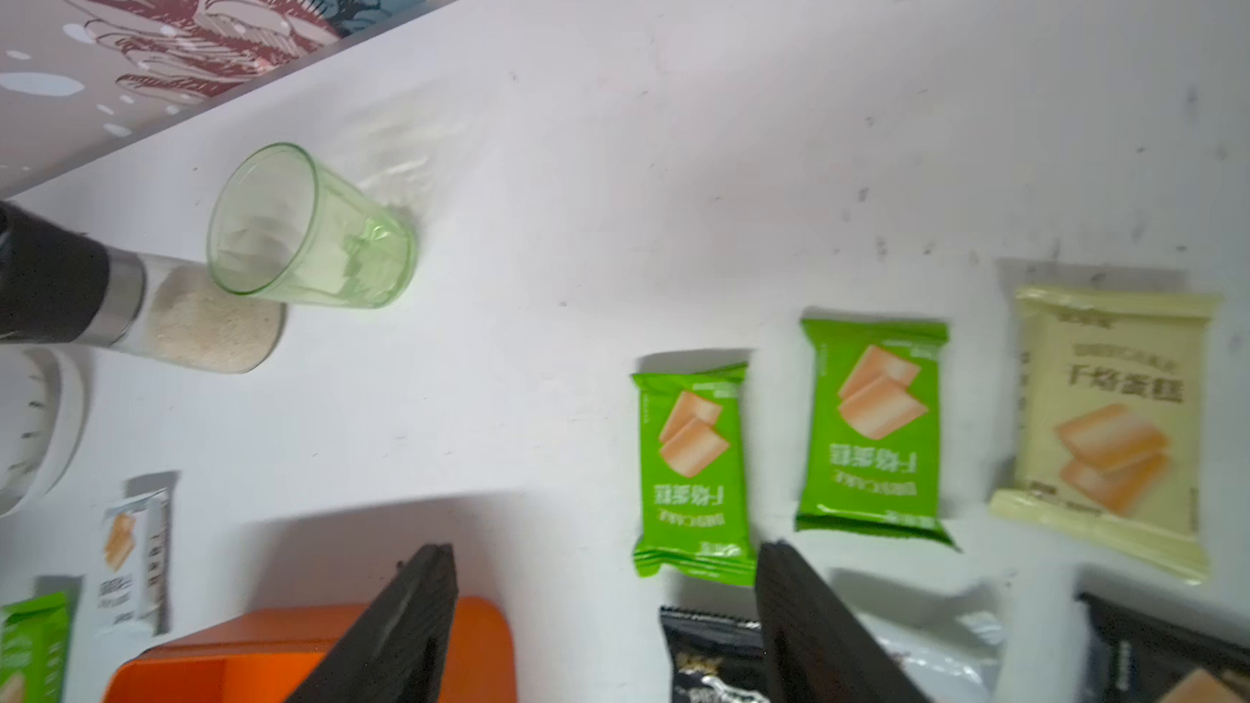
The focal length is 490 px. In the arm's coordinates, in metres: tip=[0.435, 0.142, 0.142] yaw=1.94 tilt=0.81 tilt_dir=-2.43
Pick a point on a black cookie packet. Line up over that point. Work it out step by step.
Black cookie packet: pixel (1163, 675)
Going straight down, the gripper lands at: (694, 505)
Error right in the image: about 0.138 m
Error up in the image: about -0.039 m
Image right, in the arm's axes = (cos(yaw), sin(yaw)) = (cos(1.94), sin(1.94)) = (-0.361, 0.933)
Image up, in the arm's axes = (-sin(yaw), cos(yaw)) = (-0.933, -0.361)
Move = error right * image right + error up * image up = 0.138 * (-0.361, 0.933) + (-0.039) * (-0.933, -0.361) = (-0.013, 0.143) m
Goal = tip + move = (0.435, 0.142) + (-0.013, 0.143) = (0.422, 0.285) m
Length of the move = sqrt((-0.013)^2 + 0.143^2) = 0.144 m
Lined up already (within 0.02 m)? 0.144 >= 0.02, so no
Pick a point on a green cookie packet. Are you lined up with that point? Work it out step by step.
Green cookie packet: pixel (692, 426)
Going straight down, the gripper lands at: (694, 505)
Error right in the image: about 0.001 m
Error up in the image: about 0.030 m
Image right, in the arm's axes = (cos(yaw), sin(yaw)) = (cos(1.94), sin(1.94)) = (-0.361, 0.933)
Image up, in the arm's axes = (-sin(yaw), cos(yaw)) = (-0.933, -0.361)
Move = error right * image right + error up * image up = 0.001 * (-0.361, 0.933) + 0.030 * (-0.933, -0.361) = (-0.028, -0.010) m
Goal = tip + move = (0.435, 0.142) + (-0.028, -0.010) = (0.407, 0.132) m
Length of the move = sqrt((-0.028)^2 + (-0.010)^2) = 0.030 m
Lined up (within 0.02 m)? 0.030 >= 0.02, so no
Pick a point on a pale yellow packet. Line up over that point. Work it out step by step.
Pale yellow packet: pixel (1111, 347)
Going straight down, the gripper lands at: (694, 505)
Error right in the image: about 0.145 m
Error up in the image: about 0.053 m
Image right, in the arm's axes = (cos(yaw), sin(yaw)) = (cos(1.94), sin(1.94)) = (-0.361, 0.933)
Image up, in the arm's axes = (-sin(yaw), cos(yaw)) = (-0.933, -0.361)
Move = error right * image right + error up * image up = 0.145 * (-0.361, 0.933) + 0.053 * (-0.933, -0.361) = (-0.102, 0.116) m
Goal = tip + move = (0.435, 0.142) + (-0.102, 0.116) = (0.333, 0.258) m
Length of the move = sqrt((-0.102)^2 + 0.116^2) = 0.154 m
Lined up already (within 0.02 m)? 0.154 >= 0.02, so no
